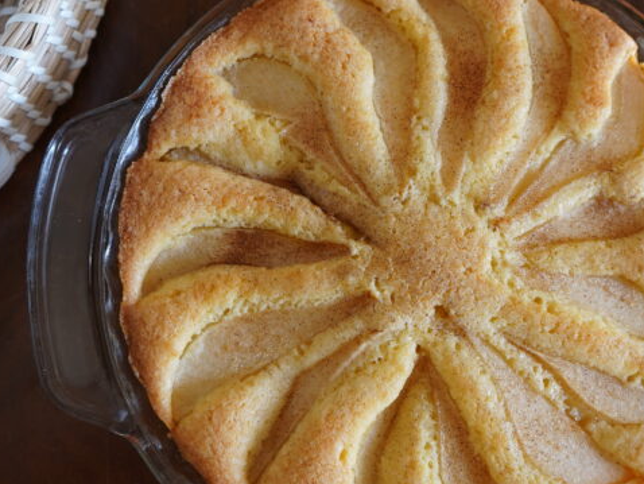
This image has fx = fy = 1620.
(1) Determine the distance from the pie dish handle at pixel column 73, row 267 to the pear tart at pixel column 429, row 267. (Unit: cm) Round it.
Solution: Around 14 cm, point to point.
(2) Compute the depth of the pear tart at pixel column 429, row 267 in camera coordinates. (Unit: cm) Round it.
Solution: I'd say 57 cm.
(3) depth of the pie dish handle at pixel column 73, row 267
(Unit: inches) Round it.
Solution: About 24 in.
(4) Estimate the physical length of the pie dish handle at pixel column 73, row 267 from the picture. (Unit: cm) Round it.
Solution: Around 11 cm, longest side.
